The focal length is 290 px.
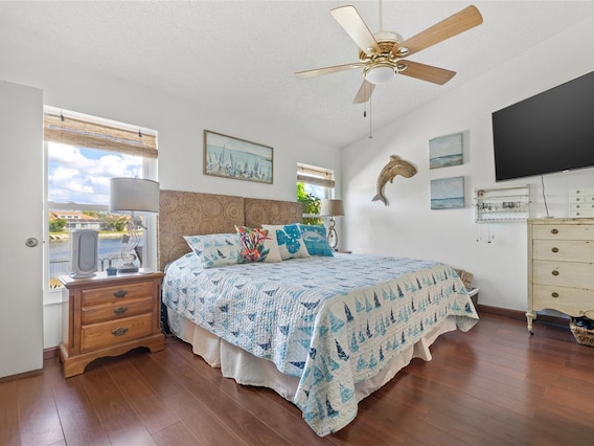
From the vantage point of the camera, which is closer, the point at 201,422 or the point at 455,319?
the point at 201,422

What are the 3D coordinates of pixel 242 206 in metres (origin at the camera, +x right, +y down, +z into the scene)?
(-0.67, -0.20, 3.58)

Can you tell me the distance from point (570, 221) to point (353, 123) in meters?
2.76

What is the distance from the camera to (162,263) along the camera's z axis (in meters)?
2.88

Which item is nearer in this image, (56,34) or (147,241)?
(56,34)

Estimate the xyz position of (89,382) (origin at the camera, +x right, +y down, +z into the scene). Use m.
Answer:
(-1.36, 1.04, 1.93)

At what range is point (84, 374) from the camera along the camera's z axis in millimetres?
2034

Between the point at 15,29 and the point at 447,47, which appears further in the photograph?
the point at 447,47

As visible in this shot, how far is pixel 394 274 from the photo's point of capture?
6.98ft

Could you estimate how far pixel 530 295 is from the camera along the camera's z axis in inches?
109

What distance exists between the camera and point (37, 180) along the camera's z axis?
6.86 ft

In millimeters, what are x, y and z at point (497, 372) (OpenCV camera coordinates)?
(1413, 1050, 2047)

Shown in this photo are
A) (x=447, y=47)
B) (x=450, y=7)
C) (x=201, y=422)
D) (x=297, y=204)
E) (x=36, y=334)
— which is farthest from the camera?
(x=297, y=204)

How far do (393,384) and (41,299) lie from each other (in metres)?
2.50

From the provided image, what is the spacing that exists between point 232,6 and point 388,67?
1.27m

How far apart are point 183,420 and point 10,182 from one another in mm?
1928

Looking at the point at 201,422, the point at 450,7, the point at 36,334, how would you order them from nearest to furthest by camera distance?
the point at 201,422 < the point at 36,334 < the point at 450,7

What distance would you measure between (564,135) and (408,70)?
5.96 ft

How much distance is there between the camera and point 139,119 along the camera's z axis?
2857 mm

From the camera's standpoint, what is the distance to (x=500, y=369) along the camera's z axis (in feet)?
6.87

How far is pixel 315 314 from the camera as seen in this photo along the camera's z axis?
1.47 m

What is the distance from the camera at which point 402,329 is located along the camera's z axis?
76.6 inches

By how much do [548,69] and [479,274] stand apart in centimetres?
234
